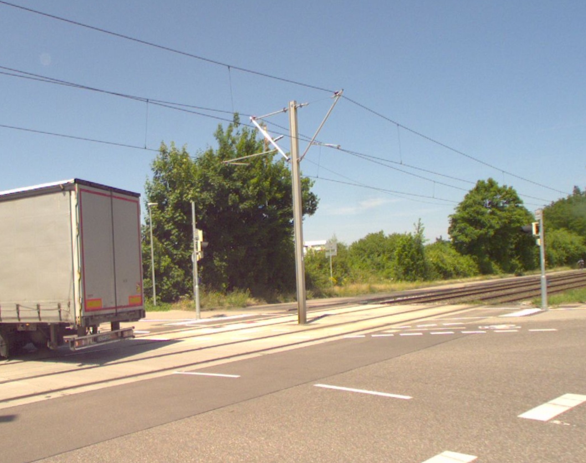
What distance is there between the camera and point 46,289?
1017 cm

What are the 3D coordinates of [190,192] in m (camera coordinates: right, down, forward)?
(-5.37, -2.03, 27.45)

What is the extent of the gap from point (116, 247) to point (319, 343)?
5.27 metres

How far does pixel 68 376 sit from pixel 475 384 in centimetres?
640

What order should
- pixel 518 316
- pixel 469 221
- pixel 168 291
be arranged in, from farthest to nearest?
pixel 469 221, pixel 168 291, pixel 518 316

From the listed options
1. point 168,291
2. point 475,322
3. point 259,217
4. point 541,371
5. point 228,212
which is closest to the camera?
point 541,371

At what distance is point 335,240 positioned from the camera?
4851cm

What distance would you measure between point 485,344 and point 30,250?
9.34 meters

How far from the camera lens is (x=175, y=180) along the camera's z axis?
2772 cm

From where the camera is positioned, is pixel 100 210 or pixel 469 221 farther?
pixel 469 221

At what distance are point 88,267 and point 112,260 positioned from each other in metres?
0.78

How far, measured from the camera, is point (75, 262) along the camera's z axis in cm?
1001

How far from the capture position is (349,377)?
8349 millimetres

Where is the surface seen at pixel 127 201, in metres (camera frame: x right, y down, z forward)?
(-3.66, -0.70, 11.46)

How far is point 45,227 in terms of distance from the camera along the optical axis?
33.7ft

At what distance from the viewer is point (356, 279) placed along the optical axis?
42.8 meters

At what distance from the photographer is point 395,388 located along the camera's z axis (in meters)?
7.44

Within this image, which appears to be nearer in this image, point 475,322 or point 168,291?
point 475,322

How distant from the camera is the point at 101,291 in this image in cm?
1019

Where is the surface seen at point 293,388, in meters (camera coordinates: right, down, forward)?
(-0.04, 2.15, 7.59)

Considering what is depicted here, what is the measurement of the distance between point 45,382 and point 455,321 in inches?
477

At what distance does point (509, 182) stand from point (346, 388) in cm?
6942

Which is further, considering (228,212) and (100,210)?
(228,212)
